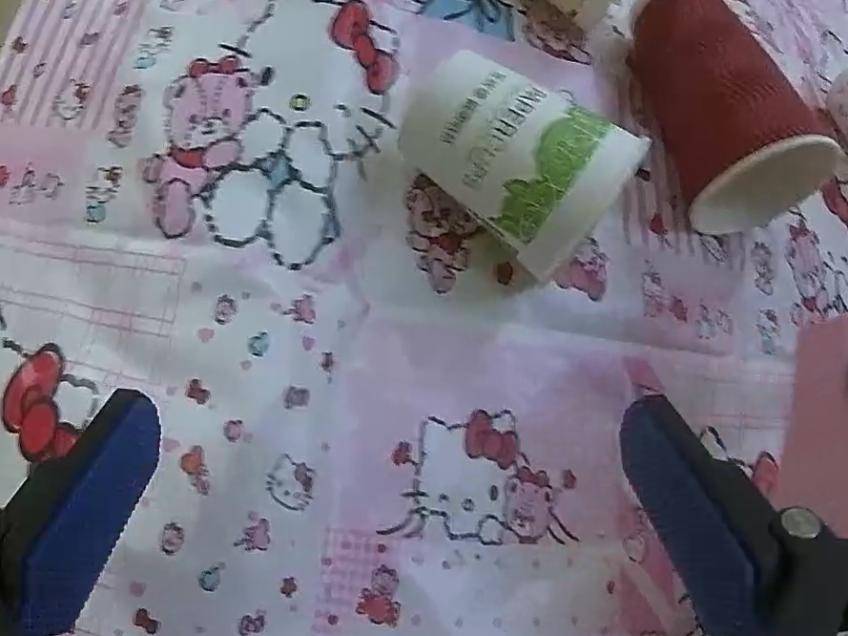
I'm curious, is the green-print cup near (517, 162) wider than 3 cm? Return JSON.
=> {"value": true}
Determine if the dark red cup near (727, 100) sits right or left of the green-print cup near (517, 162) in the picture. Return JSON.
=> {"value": "right"}
